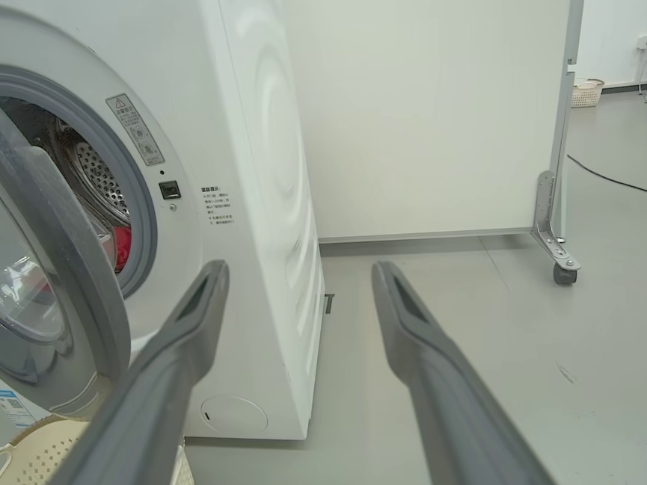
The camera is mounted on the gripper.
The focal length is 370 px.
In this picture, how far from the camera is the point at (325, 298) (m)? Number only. 0.949
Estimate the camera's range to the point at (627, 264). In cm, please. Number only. 91.0
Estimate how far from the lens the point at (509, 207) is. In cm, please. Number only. 97.7
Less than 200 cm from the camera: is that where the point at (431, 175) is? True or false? true
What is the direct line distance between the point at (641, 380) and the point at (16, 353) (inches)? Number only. 37.4
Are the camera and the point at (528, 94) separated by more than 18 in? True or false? true
